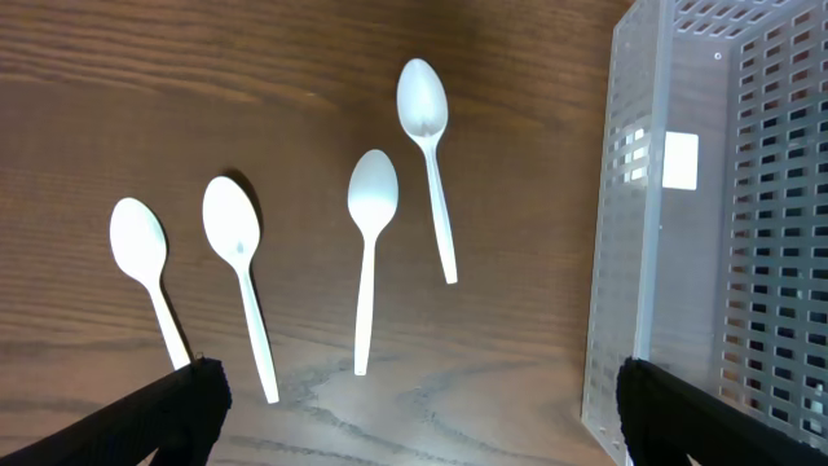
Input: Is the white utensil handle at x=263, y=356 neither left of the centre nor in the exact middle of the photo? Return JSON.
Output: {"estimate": "no"}
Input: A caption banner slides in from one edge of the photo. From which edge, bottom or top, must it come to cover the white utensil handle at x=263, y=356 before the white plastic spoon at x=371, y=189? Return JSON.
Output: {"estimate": "bottom"}
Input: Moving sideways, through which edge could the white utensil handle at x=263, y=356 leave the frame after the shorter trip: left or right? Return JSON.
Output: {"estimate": "left"}
